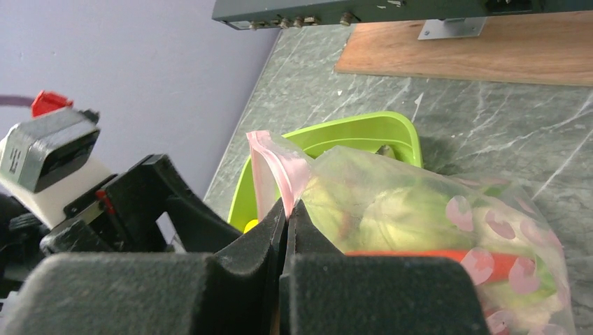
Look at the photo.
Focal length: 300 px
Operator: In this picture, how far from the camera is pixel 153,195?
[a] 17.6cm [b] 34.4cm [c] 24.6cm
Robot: [c]
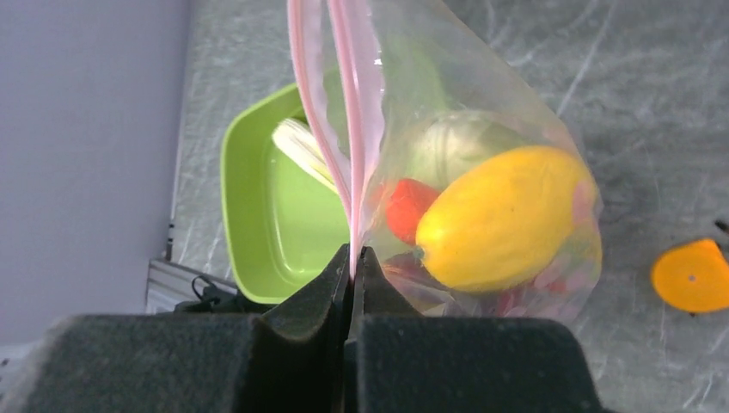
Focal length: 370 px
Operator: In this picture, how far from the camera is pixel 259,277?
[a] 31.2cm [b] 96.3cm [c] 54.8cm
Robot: [c]
